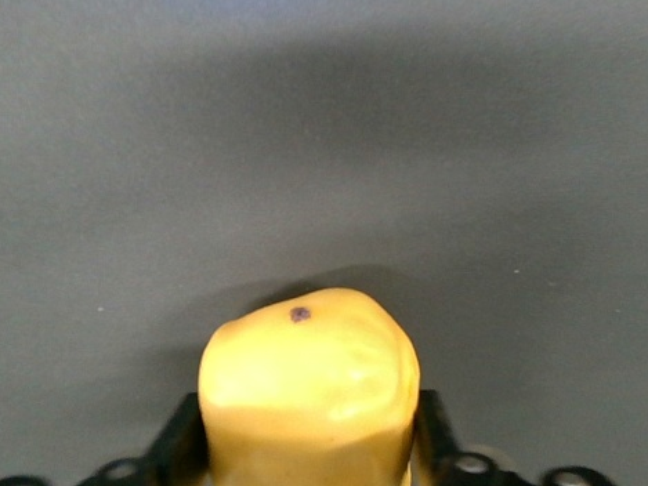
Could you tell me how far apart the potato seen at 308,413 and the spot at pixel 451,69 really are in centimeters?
around 9cm
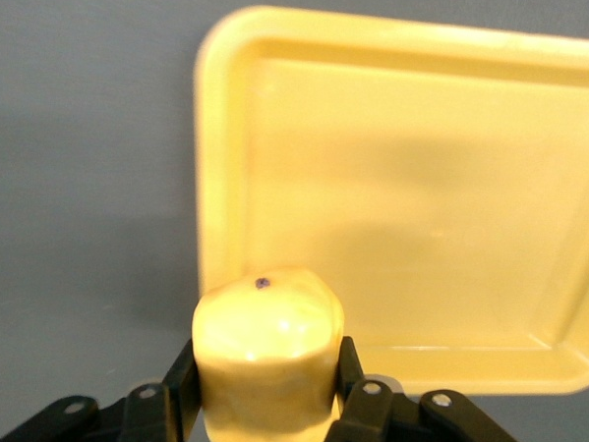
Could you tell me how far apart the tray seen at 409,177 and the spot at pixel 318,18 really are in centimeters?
around 12cm
